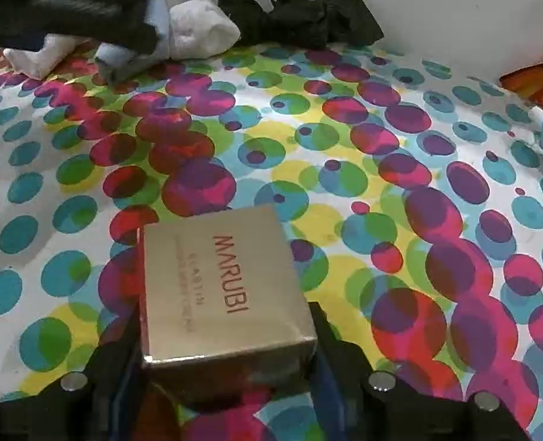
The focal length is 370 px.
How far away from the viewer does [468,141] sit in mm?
201

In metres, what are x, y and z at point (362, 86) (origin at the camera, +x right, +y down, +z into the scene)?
(0.064, -0.091, 0.235)

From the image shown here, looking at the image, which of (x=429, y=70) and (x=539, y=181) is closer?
(x=539, y=181)

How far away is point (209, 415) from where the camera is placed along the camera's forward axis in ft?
0.358

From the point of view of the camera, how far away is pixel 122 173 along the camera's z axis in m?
0.181

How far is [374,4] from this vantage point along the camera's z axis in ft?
0.833

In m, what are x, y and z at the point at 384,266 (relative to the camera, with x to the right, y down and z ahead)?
(0.047, 0.019, 0.147)

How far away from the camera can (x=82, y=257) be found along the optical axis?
14.8 centimetres

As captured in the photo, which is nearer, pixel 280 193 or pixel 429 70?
pixel 280 193

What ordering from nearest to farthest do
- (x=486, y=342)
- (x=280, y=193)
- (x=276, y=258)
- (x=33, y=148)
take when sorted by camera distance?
(x=276, y=258)
(x=486, y=342)
(x=280, y=193)
(x=33, y=148)

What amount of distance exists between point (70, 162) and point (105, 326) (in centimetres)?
10.9

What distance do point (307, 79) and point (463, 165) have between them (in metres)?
0.119

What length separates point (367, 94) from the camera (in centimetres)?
22.8

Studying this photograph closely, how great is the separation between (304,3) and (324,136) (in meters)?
0.136

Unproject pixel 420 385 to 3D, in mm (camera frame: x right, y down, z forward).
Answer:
(55, 59, 115)

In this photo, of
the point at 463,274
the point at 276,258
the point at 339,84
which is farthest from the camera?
the point at 339,84

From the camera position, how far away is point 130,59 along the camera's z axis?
0.729 ft

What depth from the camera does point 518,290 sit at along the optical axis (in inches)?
5.43

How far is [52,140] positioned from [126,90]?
0.065 meters

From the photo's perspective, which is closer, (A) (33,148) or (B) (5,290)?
(B) (5,290)

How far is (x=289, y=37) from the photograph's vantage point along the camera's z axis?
10.39 inches

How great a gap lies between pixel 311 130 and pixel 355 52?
0.116 m

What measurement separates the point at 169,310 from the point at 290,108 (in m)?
0.162
